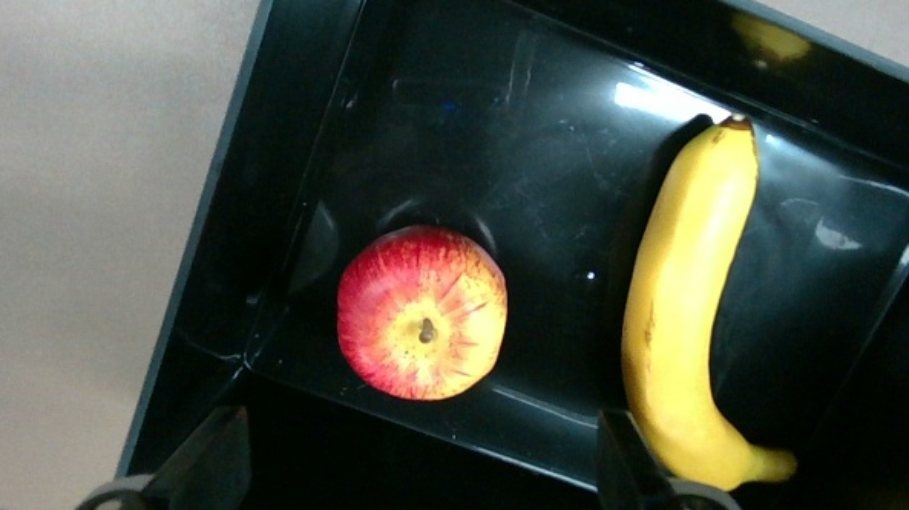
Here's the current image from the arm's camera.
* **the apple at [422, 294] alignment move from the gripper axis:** 0.5 cm left; 2.6 cm up
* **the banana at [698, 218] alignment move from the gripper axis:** 11.2 cm right; 5.4 cm up
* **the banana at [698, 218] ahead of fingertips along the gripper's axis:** 9.6 cm
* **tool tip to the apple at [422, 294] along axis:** 7.1 cm
